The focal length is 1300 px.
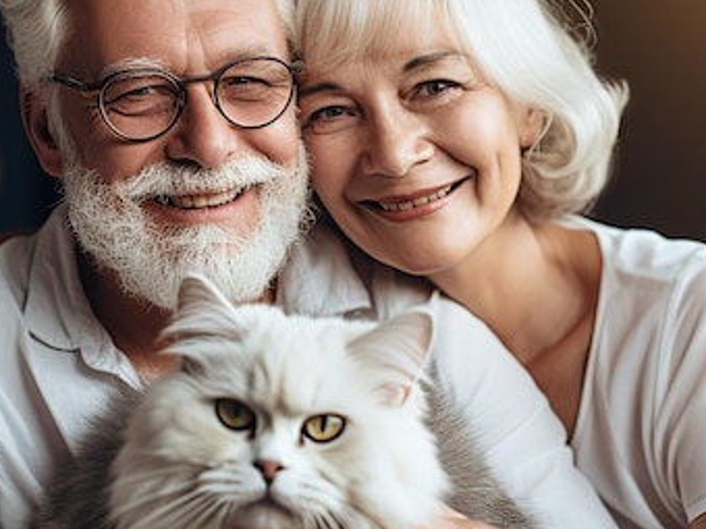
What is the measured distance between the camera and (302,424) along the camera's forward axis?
3.70 feet

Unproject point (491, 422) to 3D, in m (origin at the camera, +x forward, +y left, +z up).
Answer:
(1.44, -0.15, -0.17)

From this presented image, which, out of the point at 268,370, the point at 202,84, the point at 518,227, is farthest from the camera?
the point at 518,227

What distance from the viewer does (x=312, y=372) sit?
1.14m

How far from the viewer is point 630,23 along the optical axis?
3.99 metres

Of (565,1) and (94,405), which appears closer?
(94,405)

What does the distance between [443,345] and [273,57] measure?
0.38 metres

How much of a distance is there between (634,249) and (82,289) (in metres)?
0.69

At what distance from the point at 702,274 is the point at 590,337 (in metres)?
0.15

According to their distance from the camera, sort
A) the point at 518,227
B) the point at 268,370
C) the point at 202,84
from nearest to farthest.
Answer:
the point at 268,370 < the point at 202,84 < the point at 518,227

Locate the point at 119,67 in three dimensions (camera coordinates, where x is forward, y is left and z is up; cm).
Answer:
(140, 26, 22)

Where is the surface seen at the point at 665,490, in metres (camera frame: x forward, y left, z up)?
(1.56, -0.36, -0.26)

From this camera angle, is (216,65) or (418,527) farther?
(216,65)

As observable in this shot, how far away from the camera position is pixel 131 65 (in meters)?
1.40

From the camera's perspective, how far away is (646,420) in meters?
1.54

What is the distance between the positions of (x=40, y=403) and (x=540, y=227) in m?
0.69

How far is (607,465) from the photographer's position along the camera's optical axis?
1.57 meters

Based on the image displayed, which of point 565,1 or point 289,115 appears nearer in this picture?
point 289,115

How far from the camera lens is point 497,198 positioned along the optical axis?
1.57m

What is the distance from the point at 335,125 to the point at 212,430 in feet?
1.59

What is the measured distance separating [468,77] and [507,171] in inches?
5.2

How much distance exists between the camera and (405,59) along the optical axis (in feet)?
4.77

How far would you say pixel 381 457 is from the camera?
3.72 ft
